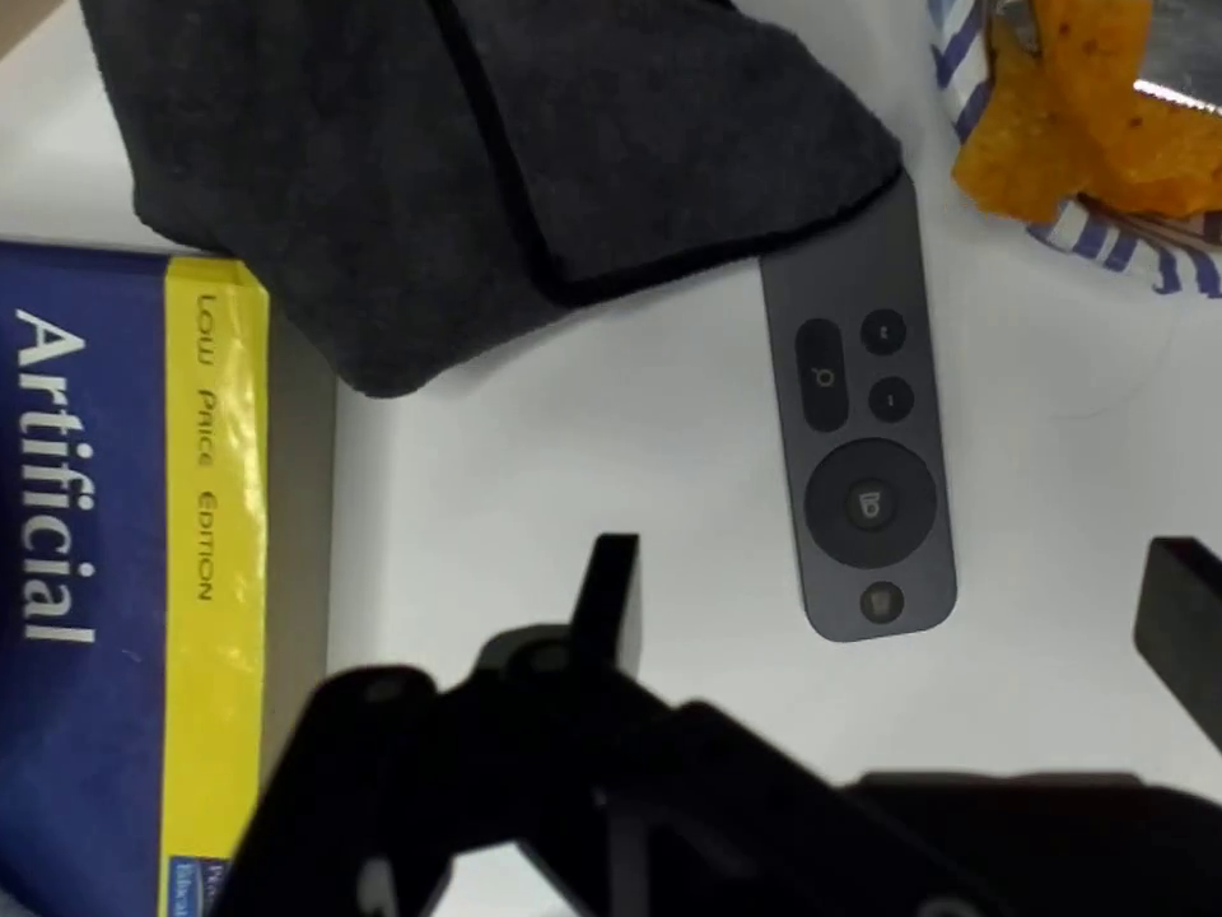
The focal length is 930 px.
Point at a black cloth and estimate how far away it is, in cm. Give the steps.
Pixel: (467, 163)
Edge pixels: (135, 198), (873, 198)
Span in pixels = 873 - 135 = 738 px
Physical span: about 18.2 cm
Distance from the camera = focal length * physical span / span in pixels = 930 * 18.2 / 738 = 22.9 cm
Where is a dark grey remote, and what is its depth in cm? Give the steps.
Pixel: (847, 301)
Edge pixels: (780, 420), (937, 401)
Span in pixels = sqrt((937 - 780)^2 + (420 - 401)^2) = 158 px
Physical span: about 4.6 cm
Distance from the camera = focal length * physical span / span in pixels = 930 * 4.6 / 158 = 27.1 cm
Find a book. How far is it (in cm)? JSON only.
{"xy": [83, 361], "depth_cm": 22.2}
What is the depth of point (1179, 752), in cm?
29.8
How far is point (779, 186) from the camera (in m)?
0.230
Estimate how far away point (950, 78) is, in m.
0.232
